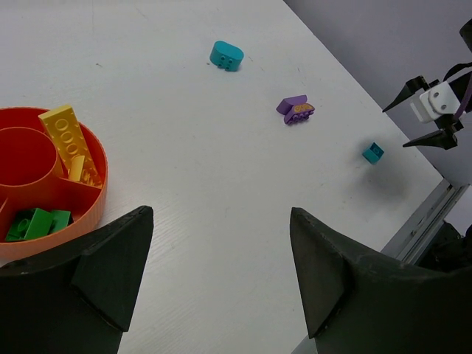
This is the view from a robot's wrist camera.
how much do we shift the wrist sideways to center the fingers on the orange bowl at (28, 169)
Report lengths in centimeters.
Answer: left 21.7 cm
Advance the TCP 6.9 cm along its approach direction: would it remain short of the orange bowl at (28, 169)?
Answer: yes
